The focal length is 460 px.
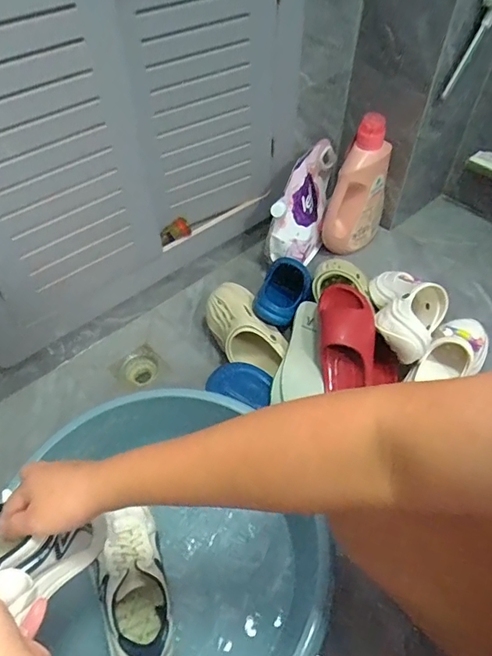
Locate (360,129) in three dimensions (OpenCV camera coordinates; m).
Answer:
(0.251, -0.437, 1.009)

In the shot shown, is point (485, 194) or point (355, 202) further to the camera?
point (485, 194)

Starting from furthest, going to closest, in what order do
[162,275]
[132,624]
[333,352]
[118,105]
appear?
[162,275] → [333,352] → [118,105] → [132,624]

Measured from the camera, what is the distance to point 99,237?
35.40 inches

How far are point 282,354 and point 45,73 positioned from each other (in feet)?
1.972

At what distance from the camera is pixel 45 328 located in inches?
36.43

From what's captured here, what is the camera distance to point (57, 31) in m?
0.624

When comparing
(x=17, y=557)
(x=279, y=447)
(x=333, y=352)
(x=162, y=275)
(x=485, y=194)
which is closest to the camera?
(x=279, y=447)

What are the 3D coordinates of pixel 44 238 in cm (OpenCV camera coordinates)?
(-35.2, -15.6, 80.3)

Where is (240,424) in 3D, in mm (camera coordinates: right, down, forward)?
(-4, 74, 351)

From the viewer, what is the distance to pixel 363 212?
1138 mm

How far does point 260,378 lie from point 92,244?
417 mm

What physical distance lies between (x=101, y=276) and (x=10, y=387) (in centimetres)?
28.7

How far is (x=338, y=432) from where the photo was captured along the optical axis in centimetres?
30.4

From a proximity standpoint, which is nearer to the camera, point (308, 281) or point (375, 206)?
point (308, 281)

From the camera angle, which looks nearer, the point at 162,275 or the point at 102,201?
the point at 102,201

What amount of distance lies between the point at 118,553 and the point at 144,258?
1.900 feet

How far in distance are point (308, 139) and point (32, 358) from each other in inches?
32.43

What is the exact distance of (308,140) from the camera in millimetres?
1151

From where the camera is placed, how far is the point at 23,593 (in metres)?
0.377

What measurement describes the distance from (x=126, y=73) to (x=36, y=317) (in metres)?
0.466

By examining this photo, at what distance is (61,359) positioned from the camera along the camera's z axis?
3.265 feet

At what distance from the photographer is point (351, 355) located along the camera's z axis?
2.782ft
